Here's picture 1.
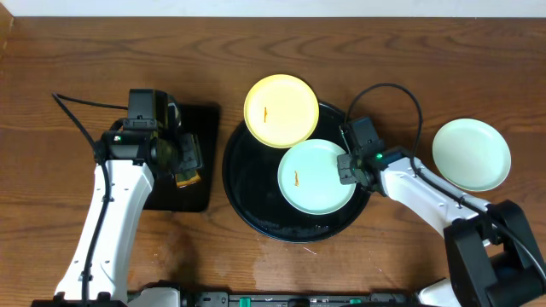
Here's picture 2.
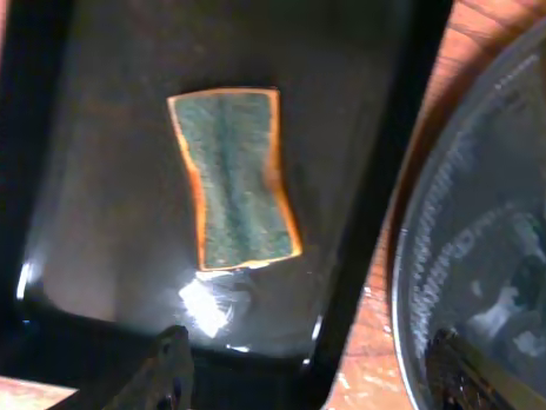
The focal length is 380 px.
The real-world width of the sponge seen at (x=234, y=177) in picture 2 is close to 4.5 cm.
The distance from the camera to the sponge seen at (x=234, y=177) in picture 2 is 19.0 cm.
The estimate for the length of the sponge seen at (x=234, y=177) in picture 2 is 8.9 cm.
